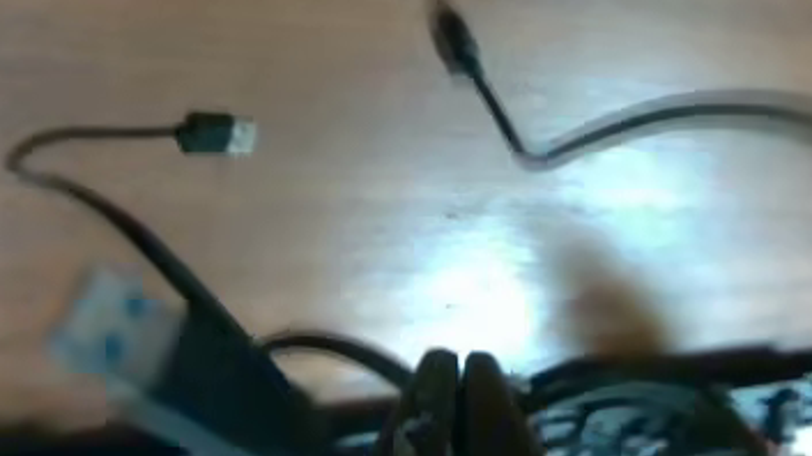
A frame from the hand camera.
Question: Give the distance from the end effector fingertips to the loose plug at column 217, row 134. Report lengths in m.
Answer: 0.29 m

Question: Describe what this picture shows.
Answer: A blurry close-up view shows dark cables with connectors on a shiny light brown surface, with dark gripper-like parts along the bottom edge.

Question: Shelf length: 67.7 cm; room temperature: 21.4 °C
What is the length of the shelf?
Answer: The shelf is 67.7 cm long.

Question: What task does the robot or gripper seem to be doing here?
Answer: It seems to be handling or plugging in cables on a table.

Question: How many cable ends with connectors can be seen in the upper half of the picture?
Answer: There are two cable ends with connectors in the upper half.

